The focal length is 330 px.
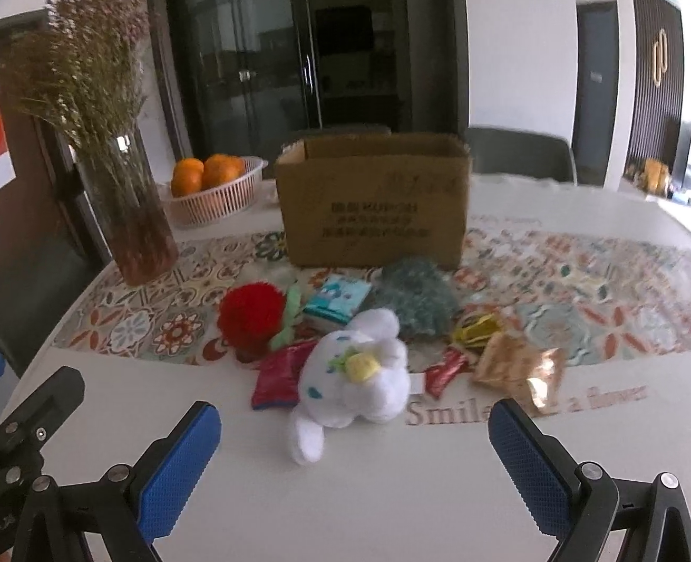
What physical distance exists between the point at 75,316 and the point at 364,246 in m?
0.524

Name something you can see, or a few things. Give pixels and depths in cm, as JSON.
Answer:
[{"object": "plush", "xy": [357, 378], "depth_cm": 22.9}, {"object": "wrappers", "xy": [517, 368], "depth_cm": 25.1}, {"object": "desk", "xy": [401, 526], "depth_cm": 18.3}, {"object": "box", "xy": [375, 209], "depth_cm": 37.8}]

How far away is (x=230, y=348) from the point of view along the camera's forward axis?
346mm

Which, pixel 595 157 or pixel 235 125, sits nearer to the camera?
pixel 235 125

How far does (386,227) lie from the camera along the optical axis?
1.284 ft

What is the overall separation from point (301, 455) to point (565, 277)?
41.3 centimetres

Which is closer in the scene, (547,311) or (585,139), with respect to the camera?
(547,311)

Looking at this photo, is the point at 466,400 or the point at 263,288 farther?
the point at 263,288

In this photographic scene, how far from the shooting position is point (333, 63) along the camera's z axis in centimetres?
145.4

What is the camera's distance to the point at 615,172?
2038 millimetres

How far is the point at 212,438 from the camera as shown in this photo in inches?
3.79

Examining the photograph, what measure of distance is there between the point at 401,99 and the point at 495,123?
1.715ft

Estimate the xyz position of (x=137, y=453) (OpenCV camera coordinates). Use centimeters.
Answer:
(-20.7, 16.4, 23.8)

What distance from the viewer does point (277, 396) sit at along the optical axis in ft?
0.893

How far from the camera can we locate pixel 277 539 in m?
0.180

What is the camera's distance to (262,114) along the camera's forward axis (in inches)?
61.04

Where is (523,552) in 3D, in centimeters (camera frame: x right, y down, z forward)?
(12.9, 19.3, 14.6)

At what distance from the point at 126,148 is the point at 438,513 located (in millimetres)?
580
